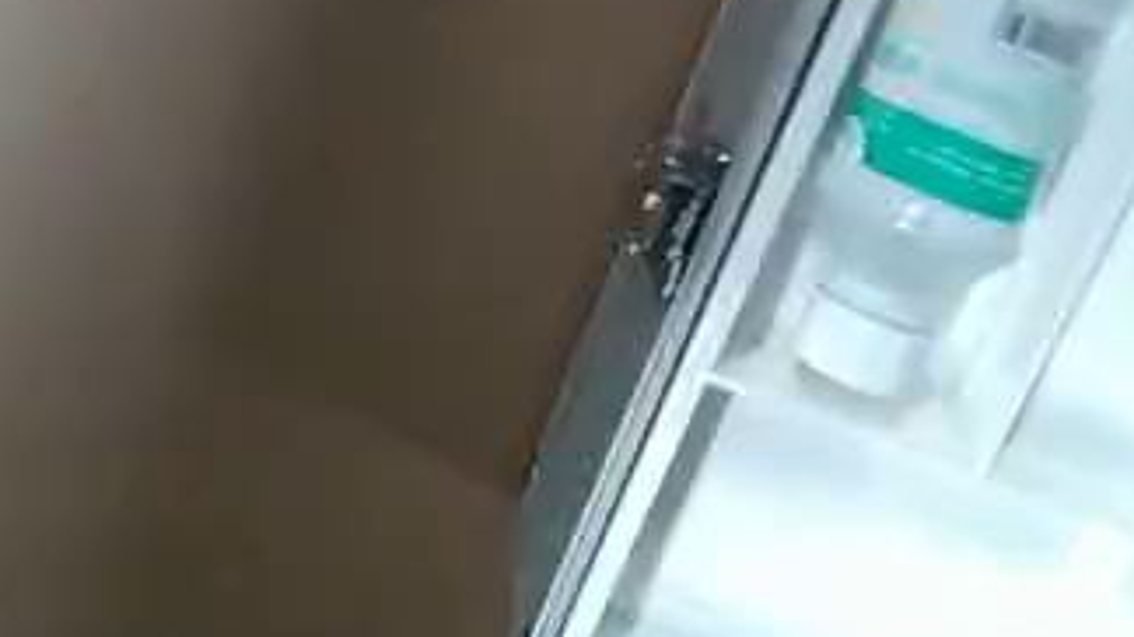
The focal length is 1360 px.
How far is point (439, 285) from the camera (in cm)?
39.5
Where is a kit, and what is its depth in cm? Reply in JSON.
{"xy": [1118, 337], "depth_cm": 32.6}
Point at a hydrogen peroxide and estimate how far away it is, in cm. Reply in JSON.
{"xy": [943, 138], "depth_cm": 26.6}
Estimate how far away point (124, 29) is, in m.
0.370
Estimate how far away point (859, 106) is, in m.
0.275
